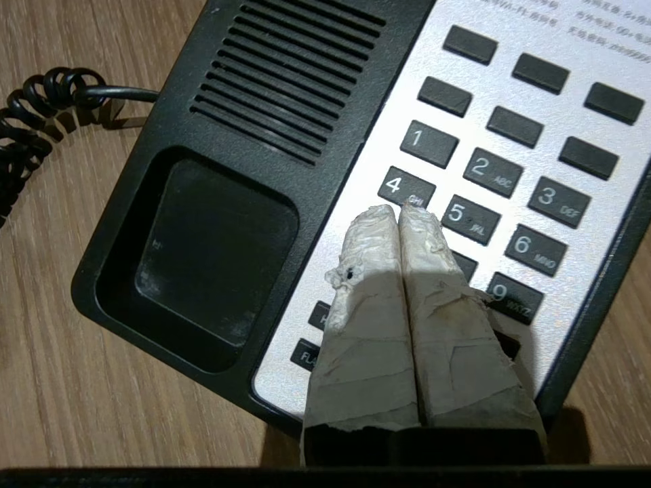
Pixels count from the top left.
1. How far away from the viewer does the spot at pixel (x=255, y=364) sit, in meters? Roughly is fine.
Around 0.13 meters.
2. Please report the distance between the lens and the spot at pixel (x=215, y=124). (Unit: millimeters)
It's 142 millimeters away.
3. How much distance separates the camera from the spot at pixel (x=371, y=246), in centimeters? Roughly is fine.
Its depth is about 10 centimeters.
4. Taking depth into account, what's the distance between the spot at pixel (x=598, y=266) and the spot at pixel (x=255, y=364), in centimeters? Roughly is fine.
Straight line: 10 centimeters.
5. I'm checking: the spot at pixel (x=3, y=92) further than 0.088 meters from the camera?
Yes
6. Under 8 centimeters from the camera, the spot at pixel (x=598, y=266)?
No
